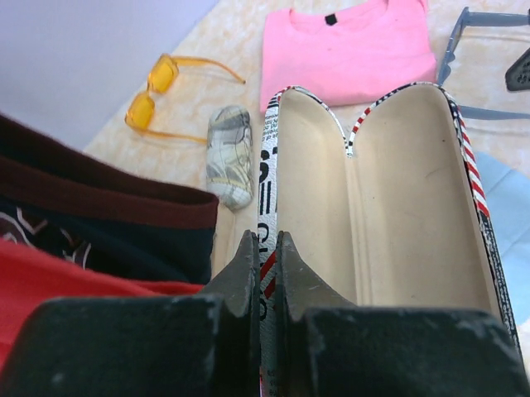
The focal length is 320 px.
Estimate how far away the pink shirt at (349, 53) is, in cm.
44.4
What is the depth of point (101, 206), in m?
0.166
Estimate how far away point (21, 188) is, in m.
0.137
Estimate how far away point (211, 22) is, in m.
0.612
